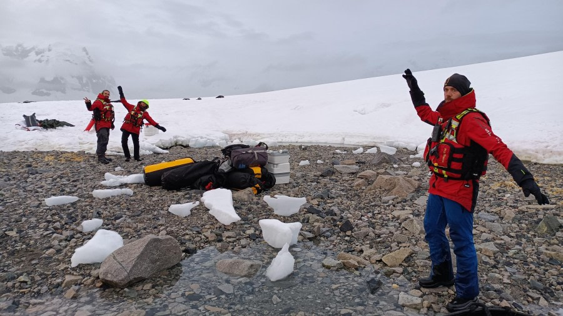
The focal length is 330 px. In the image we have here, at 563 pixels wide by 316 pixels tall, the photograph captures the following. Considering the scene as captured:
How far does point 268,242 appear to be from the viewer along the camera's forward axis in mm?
4305

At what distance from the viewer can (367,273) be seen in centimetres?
362

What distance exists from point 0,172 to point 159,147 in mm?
6069

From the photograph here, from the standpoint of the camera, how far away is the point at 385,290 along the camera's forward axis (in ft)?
10.8

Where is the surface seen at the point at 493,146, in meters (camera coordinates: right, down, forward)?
(1.65, -0.09, 2.59)

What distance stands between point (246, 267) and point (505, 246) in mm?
3113

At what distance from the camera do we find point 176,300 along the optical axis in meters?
3.11

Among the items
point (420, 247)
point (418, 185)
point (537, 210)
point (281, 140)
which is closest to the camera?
point (420, 247)

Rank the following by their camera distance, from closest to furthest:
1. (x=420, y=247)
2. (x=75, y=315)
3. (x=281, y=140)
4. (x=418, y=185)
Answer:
(x=75, y=315) → (x=420, y=247) → (x=418, y=185) → (x=281, y=140)

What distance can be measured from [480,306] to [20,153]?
13.2 meters

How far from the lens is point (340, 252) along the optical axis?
4.09 meters

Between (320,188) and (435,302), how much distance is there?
381 cm

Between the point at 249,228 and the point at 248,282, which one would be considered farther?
the point at 249,228

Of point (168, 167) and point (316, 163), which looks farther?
point (316, 163)

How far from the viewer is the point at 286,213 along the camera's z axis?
5.18 metres

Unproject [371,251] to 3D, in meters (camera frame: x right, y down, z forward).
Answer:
(1.10, 1.14, 4.04)

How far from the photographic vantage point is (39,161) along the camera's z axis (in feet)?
30.6

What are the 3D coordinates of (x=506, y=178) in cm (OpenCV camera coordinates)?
(476, 43, 705)

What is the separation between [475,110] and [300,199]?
9.59 ft

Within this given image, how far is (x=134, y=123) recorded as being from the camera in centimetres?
923

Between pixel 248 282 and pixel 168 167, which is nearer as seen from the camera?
pixel 248 282

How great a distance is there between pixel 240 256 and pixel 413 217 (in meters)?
2.50

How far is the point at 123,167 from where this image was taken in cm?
879
